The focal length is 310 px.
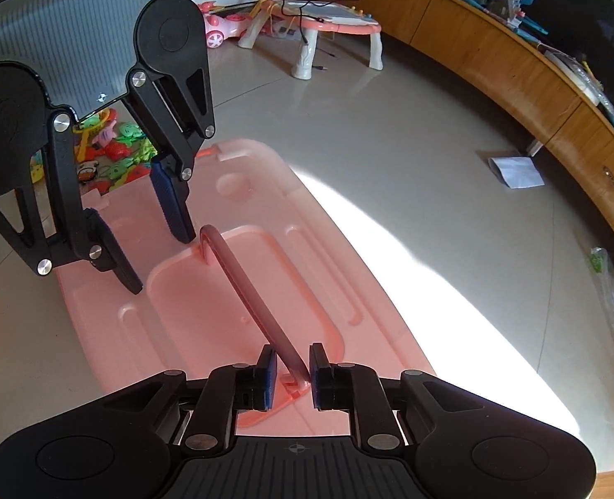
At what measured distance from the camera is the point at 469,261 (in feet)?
1.637

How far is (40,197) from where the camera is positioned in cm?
36.0

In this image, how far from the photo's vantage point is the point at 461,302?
0.450 meters

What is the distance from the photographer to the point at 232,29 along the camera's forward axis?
700mm

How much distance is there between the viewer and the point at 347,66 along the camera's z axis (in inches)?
30.96

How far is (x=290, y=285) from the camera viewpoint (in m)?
0.176

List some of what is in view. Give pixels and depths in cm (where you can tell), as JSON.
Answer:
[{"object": "wooden cabinet", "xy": [557, 95]}, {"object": "small pink table", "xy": [328, 25], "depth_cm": 59.7}, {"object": "paper scrap", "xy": [515, 172], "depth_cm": 71.9}]

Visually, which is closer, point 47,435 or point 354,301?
point 47,435

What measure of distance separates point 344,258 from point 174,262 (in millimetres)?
101

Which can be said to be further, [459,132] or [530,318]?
[459,132]

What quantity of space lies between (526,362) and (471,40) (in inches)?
33.37

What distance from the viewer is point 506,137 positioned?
0.867 metres

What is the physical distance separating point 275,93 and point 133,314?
0.601 metres

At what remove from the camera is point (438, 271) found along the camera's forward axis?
468mm

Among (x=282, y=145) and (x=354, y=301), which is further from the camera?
(x=282, y=145)

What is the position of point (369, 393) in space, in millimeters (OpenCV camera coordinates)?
(17, 38, 75)

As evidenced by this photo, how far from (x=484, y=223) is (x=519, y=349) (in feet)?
0.860

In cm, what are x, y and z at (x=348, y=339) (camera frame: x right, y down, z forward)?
(2.4, 5.0, 16.7)
